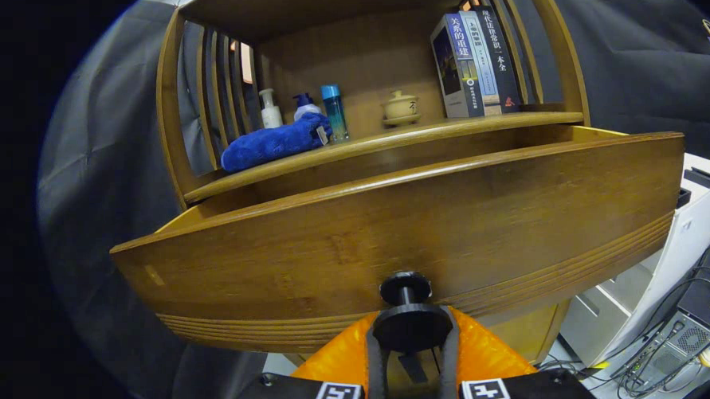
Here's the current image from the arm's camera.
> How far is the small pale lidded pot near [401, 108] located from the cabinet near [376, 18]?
0.345 metres
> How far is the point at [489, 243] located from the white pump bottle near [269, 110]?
0.626 metres
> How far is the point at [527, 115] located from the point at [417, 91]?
0.396 metres
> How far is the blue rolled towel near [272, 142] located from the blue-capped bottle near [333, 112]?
0.237 metres
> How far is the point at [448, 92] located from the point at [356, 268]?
0.524 metres
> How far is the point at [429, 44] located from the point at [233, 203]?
0.622 metres
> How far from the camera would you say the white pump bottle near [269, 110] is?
0.603 metres
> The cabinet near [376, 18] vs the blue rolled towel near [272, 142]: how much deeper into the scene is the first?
0.135 metres
